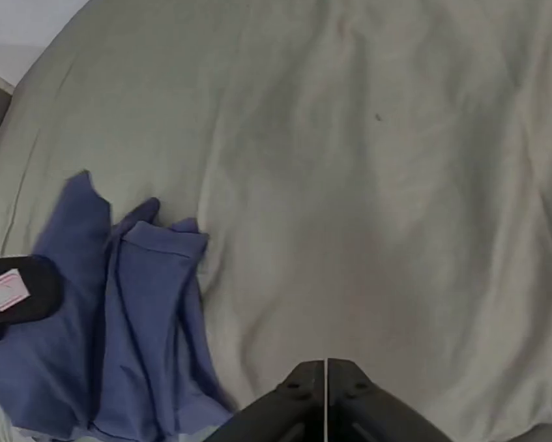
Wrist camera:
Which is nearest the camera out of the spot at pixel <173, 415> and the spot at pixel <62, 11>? The spot at pixel <173, 415>
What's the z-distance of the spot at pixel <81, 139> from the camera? About 46.0 cm
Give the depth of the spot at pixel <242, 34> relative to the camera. About 33.8 cm
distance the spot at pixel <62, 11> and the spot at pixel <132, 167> About 105.3 cm
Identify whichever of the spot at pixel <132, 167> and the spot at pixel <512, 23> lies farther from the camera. The spot at pixel <132, 167>
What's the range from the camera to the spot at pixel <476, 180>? About 17.4 cm
